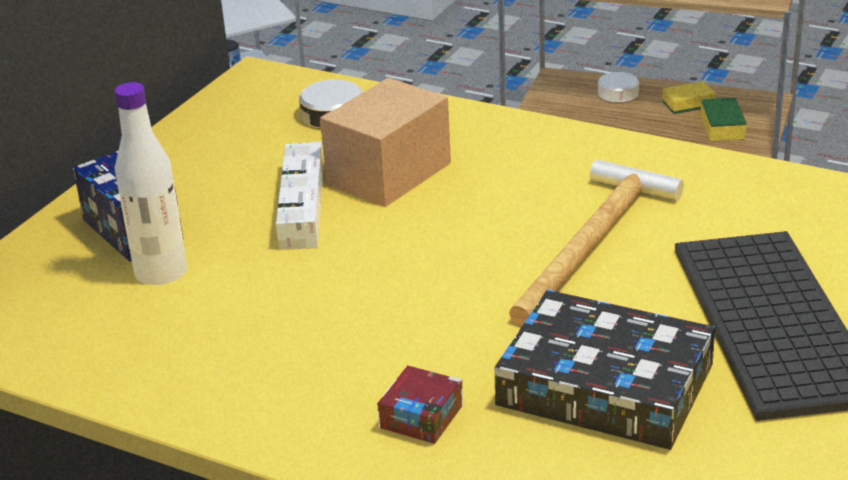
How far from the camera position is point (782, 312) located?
153.7 cm

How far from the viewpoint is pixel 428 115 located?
1792 mm

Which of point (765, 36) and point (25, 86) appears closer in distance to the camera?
point (25, 86)

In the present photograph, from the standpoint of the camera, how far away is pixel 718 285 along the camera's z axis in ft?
5.193

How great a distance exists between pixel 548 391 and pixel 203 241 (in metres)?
0.514

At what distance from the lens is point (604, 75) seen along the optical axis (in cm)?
312.9

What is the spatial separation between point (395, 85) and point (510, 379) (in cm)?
53.9

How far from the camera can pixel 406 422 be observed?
1.417 meters

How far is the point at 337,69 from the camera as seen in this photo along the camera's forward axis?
4.044m

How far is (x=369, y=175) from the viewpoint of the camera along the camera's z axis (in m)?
1.773

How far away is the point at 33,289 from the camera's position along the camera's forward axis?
167.1 centimetres

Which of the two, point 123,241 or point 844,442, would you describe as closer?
point 844,442

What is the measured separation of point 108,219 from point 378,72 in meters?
2.356

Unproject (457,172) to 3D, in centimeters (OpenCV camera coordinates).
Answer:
(4.2, -8.4, 184.3)

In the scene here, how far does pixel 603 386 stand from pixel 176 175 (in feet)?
2.328

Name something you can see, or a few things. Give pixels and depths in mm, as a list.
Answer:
- box [300, 196]: 1741 mm
- can [325, 99]: 1950 mm

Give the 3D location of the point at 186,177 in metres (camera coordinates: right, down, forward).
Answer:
(-0.299, -0.079, 1.866)
